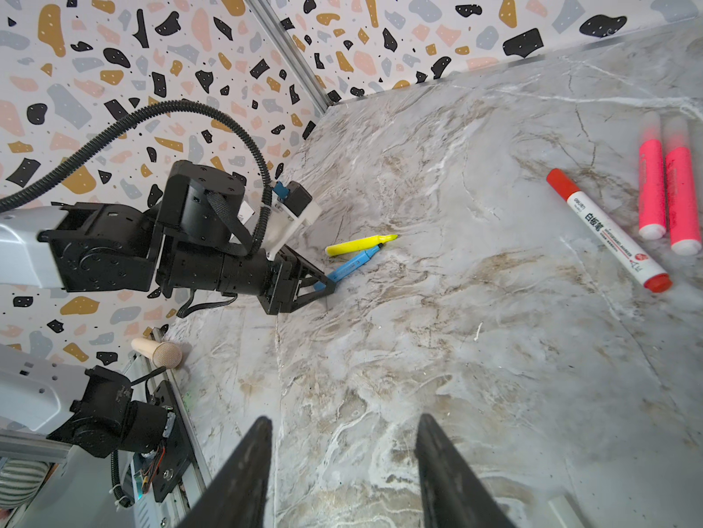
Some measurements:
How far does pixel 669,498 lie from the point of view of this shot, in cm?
18.1cm
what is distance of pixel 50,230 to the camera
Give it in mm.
242mm
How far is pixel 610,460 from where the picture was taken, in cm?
20.1cm
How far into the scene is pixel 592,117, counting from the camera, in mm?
344mm
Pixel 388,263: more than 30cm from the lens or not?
yep
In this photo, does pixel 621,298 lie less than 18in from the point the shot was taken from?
yep
